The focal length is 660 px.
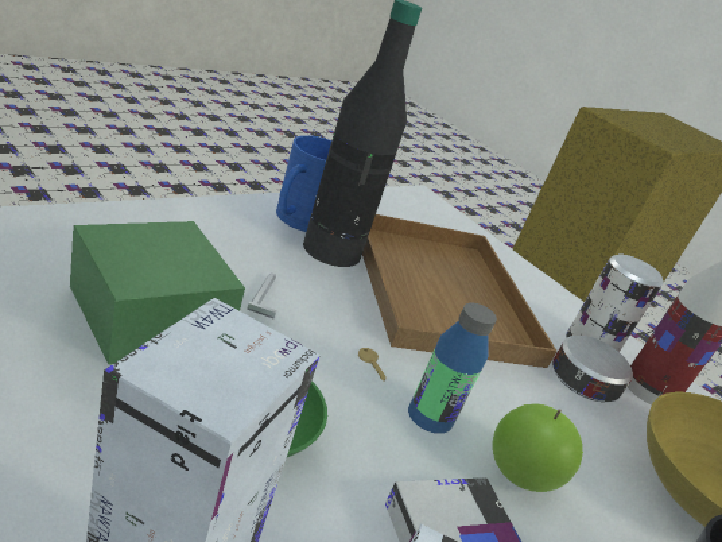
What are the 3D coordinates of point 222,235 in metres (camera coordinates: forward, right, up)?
(0.801, -0.167, 0.043)

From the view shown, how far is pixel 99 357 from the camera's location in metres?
0.562

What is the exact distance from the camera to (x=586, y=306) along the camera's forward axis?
2.617ft

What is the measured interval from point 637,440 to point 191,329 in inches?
22.01

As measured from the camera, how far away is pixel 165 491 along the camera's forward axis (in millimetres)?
280

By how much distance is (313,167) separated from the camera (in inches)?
32.64

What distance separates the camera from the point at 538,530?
1.767ft

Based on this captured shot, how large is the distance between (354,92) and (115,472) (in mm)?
542

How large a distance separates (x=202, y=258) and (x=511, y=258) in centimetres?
53.3

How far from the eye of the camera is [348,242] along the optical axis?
2.634ft

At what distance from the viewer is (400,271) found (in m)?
0.850

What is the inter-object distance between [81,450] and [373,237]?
1.702ft

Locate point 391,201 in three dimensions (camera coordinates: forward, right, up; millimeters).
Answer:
(1044, 47, 108)

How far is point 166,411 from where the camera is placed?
0.260 meters
